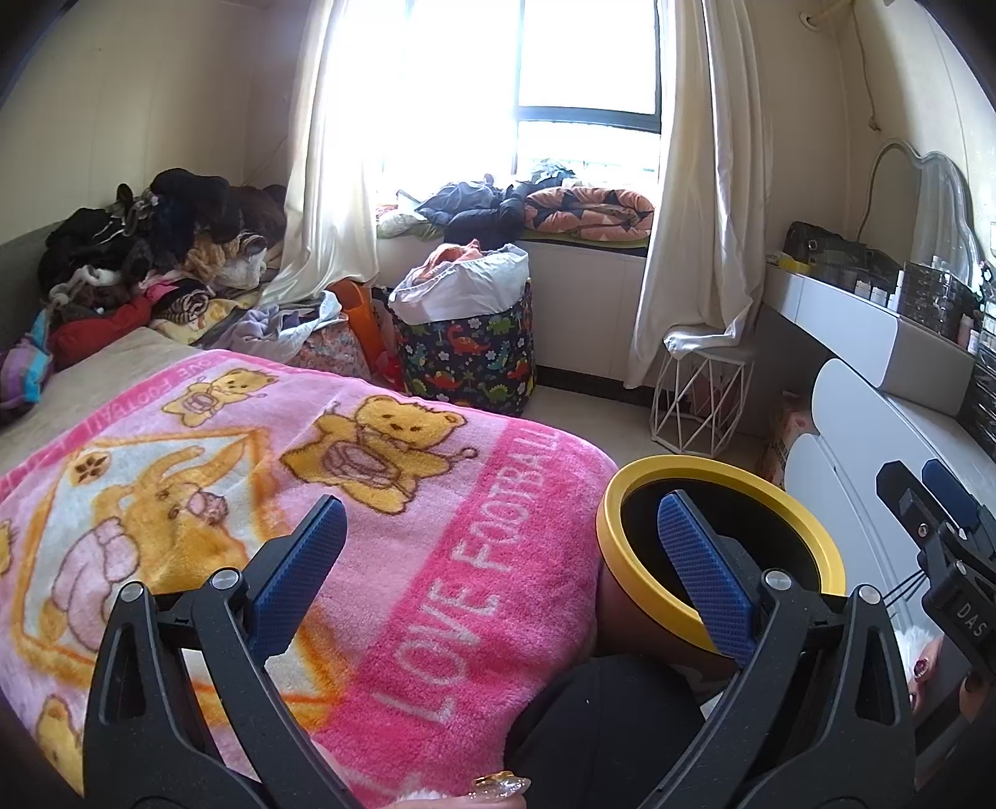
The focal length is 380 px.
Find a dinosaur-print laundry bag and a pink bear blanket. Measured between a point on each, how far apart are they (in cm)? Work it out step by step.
Dinosaur-print laundry bag: at (479, 363), depth ≈ 129.9 cm
Pink bear blanket: at (458, 597), depth ≈ 26.8 cm
Difference in the image plane ≈ 26.8 cm
Depth difference = 129.9 - 26.8 = 103.1 cm
Straight-line distance = sqrt(difference in the image plane^2 + depth difference^2) = sqrt(26.8^2 + 103.1^2) = 106.5 cm
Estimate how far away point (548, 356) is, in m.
1.67
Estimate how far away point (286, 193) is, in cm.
155.2
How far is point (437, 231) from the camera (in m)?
1.62
